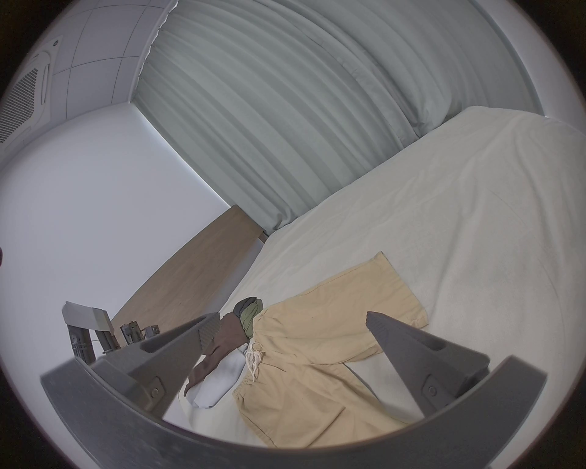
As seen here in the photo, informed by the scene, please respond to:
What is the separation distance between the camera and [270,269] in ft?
2.896

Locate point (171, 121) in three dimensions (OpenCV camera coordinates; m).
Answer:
(-1.181, -1.110, 1.088)

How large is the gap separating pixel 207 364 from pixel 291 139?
4.424 feet

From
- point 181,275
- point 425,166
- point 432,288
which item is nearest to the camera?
point 432,288

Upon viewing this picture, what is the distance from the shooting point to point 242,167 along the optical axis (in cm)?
127.1

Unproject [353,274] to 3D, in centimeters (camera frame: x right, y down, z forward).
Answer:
(16.2, 10.3, 40.1)

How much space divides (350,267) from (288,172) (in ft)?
3.177

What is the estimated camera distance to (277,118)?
0.953 metres

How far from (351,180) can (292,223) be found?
59.5cm

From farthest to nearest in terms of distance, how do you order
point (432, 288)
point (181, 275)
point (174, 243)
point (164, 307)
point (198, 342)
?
1. point (174, 243)
2. point (181, 275)
3. point (164, 307)
4. point (432, 288)
5. point (198, 342)

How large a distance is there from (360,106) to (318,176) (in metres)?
0.575

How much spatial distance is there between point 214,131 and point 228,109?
0.260m

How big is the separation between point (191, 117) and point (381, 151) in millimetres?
1597

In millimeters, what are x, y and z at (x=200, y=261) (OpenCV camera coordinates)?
(-678, 191, 1060)

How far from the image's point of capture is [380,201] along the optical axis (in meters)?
0.583

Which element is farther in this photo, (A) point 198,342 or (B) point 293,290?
(B) point 293,290

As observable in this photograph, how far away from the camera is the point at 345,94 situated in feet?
2.471

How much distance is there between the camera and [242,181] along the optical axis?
4.312 feet

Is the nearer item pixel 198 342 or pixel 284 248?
pixel 198 342

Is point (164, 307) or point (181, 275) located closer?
point (164, 307)

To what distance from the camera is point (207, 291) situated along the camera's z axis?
991 mm

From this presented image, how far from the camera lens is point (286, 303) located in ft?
1.610

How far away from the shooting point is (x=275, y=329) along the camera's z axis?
41.2cm
